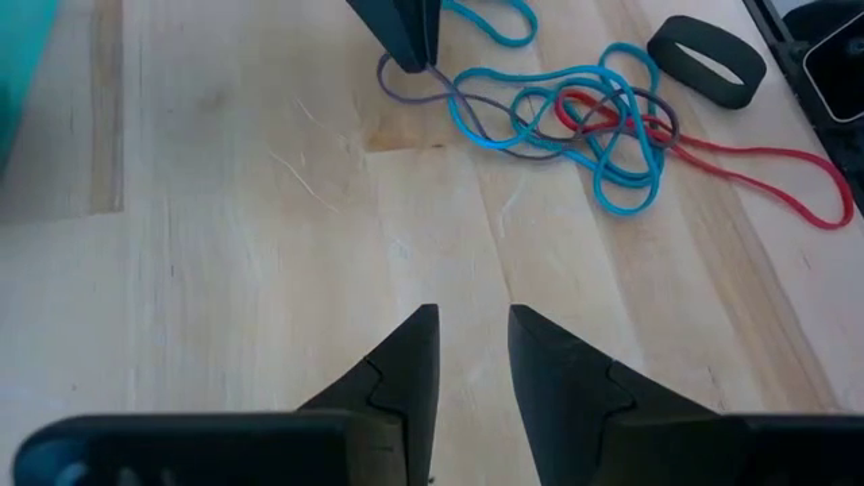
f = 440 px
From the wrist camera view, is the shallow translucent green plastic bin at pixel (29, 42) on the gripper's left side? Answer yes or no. Yes
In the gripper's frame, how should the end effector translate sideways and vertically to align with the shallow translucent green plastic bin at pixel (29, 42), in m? Left 0.159 m / up 0.072 m
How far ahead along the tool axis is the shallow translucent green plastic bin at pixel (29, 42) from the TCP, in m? 0.078 m
